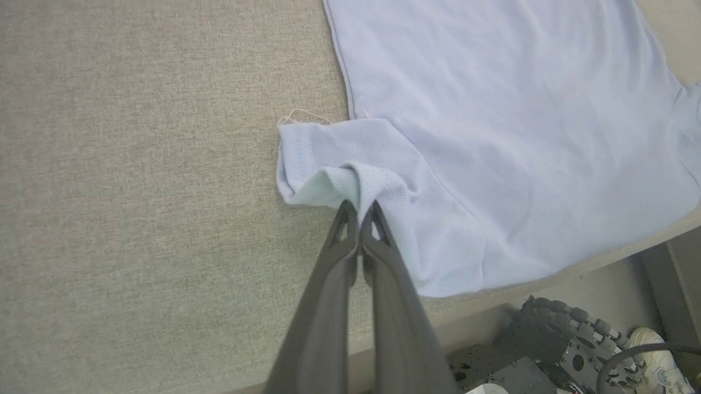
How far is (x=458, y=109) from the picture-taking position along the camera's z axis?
0.668 feet

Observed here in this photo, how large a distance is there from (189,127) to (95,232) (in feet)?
0.251

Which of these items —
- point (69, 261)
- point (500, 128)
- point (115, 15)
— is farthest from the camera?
point (500, 128)

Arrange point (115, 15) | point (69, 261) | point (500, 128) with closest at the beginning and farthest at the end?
point (69, 261)
point (115, 15)
point (500, 128)

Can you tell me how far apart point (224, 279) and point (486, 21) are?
279mm

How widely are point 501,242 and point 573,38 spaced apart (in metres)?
0.222

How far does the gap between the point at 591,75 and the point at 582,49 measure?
2.7 centimetres

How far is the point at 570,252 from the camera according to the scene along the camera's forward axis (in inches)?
8.20

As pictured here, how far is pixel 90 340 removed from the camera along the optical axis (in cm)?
13.6

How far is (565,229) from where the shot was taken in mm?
210

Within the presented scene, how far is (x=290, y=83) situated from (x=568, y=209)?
237 millimetres

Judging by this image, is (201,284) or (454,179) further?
(454,179)

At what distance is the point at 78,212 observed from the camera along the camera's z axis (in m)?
0.139

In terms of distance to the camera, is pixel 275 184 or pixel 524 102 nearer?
pixel 275 184

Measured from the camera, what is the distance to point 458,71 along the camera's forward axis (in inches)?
8.22

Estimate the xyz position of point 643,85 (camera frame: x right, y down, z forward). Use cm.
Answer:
(30.8, -10.6, 26.5)

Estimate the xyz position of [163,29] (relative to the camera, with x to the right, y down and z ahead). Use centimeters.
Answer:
(-11.8, -9.9, 16.3)

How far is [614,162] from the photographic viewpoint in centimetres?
23.4

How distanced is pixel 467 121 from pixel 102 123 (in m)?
0.238

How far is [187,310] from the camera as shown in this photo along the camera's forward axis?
15.0cm

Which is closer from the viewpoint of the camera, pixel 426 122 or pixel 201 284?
pixel 201 284

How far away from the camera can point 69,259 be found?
13.6 centimetres

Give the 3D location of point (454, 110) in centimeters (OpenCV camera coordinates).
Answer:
(7.9, -5.8, 20.3)
